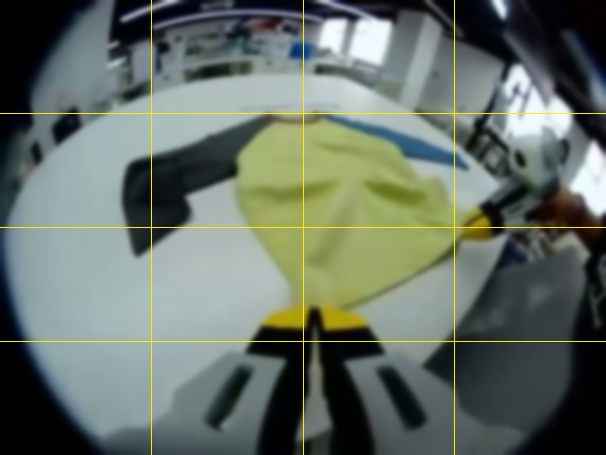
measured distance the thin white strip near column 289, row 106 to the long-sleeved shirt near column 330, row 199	36.8 cm
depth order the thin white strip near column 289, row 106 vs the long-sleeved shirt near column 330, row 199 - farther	the thin white strip
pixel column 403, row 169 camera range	31.1 cm
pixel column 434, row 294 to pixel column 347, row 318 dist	15.3 cm
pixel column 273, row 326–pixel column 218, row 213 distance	16.2 cm
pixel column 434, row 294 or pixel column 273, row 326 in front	pixel column 273, row 326
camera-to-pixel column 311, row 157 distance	30.0 cm
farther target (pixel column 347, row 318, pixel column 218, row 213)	pixel column 218, row 213
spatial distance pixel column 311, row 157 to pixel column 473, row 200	37.1 cm
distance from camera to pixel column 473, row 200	33.9 cm
